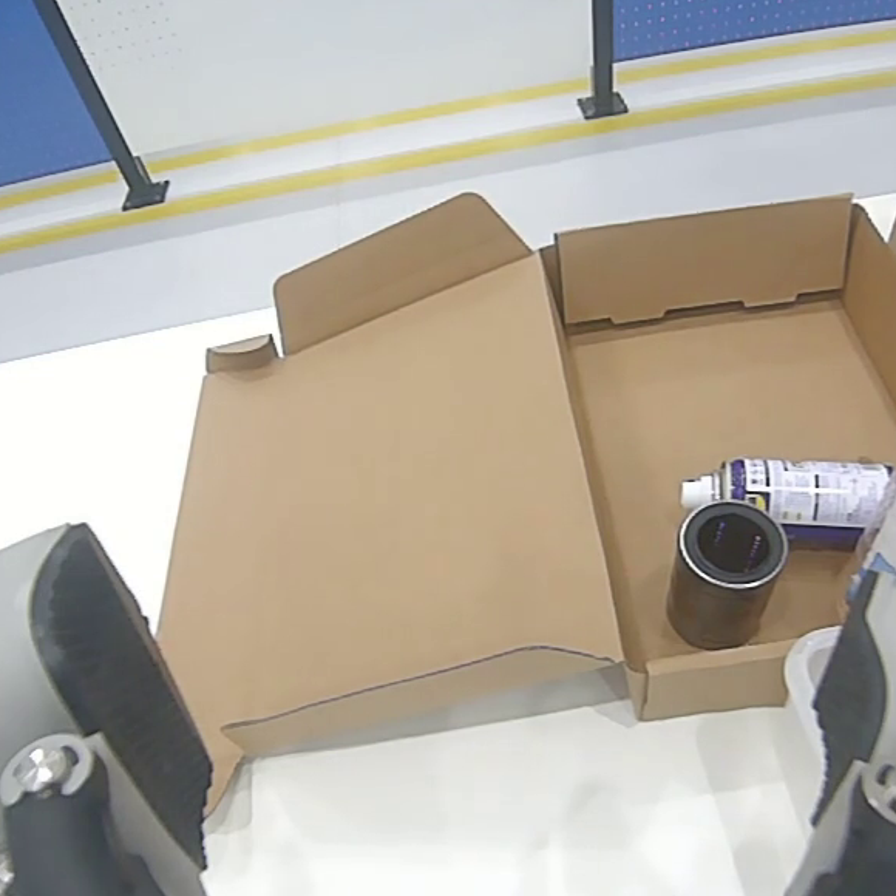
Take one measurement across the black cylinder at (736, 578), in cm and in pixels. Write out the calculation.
Real size ≈ 4.7 cm
Opposite edges: (673, 567), (775, 585)
Size in pixels = √((775 - 673)² + (585 - 567)²) = 104 px
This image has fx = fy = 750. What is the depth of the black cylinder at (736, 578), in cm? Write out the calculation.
Distance from the camera = focal length × real size / size in pixels = 750 × 4.7 / 104 = 33.9 cm
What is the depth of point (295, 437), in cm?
50.0
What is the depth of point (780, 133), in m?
2.050
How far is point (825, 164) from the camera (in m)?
1.947
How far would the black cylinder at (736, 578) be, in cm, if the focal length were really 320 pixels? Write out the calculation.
Distance from the camera = focal length × real size / size in pixels = 320 × 4.7 / 104 = 14.5 cm
